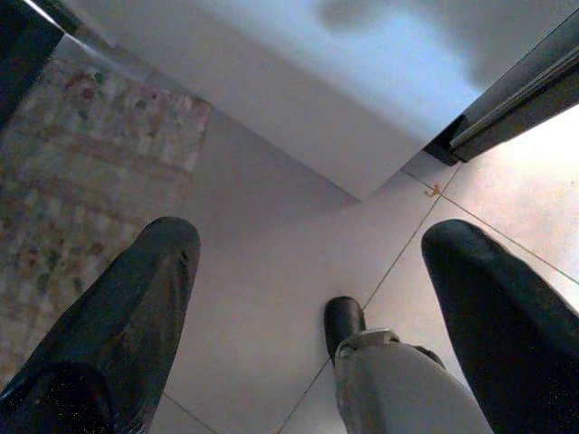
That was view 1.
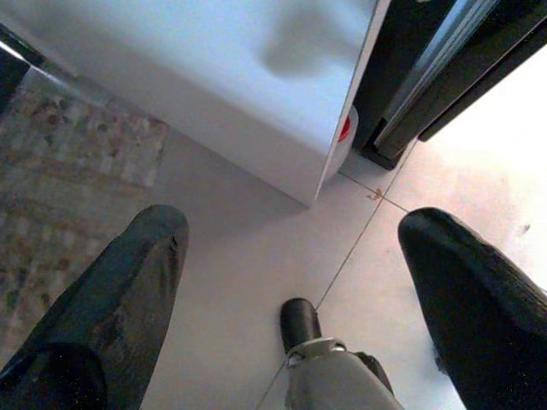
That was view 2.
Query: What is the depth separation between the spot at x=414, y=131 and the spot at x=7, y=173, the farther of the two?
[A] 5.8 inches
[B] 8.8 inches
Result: B
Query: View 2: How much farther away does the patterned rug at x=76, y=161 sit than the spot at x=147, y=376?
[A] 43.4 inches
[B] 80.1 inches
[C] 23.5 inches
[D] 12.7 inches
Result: C
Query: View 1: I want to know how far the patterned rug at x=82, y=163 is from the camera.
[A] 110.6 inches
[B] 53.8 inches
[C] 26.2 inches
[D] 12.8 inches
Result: C
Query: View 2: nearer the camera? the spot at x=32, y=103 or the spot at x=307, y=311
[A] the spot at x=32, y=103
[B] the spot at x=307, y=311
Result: B
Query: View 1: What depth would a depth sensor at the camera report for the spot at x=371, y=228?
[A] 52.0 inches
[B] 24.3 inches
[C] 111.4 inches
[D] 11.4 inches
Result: B
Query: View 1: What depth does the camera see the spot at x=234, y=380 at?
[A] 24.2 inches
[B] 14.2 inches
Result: A
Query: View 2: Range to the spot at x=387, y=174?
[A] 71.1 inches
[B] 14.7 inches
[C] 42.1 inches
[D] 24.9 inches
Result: D
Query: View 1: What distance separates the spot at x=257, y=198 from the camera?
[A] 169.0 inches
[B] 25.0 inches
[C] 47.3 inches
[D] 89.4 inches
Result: B
